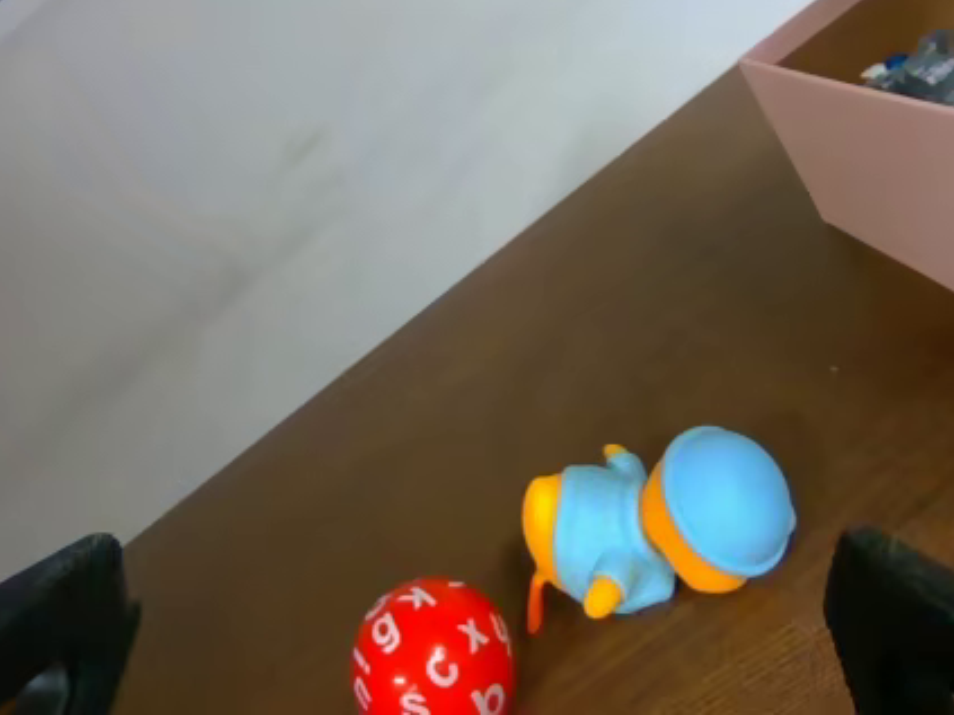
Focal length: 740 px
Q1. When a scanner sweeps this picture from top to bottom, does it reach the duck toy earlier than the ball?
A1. Yes

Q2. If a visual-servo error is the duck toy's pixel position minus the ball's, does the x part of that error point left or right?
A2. Right

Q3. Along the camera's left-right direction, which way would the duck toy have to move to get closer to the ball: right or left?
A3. Left

